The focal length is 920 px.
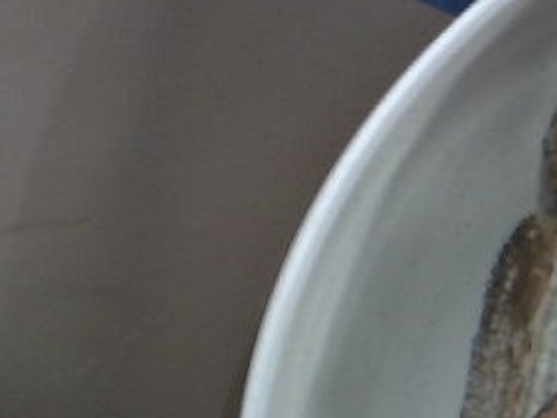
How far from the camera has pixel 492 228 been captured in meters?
0.176

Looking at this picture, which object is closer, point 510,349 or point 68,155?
point 68,155

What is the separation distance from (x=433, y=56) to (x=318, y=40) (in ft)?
0.067

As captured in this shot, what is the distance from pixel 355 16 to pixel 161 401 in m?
0.078

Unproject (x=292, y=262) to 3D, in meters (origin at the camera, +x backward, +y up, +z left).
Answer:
(-0.159, -0.009, -0.002)

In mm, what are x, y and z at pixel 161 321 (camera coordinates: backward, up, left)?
(-163, -20, 21)

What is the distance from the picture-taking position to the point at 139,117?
154 mm

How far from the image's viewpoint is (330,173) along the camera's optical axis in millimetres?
171

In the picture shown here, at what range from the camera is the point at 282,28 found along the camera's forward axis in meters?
0.161

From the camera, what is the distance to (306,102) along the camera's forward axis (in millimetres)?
166

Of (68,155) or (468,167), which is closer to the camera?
(68,155)

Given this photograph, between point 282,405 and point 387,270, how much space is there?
3.2 centimetres

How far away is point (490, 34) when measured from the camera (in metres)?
0.160

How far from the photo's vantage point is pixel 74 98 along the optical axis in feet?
0.490

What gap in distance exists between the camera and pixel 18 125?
5.77 inches

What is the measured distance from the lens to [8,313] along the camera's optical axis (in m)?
0.152

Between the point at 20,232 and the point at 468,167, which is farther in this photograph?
the point at 468,167

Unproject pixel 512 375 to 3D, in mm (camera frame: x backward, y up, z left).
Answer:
(-174, -31, -43)
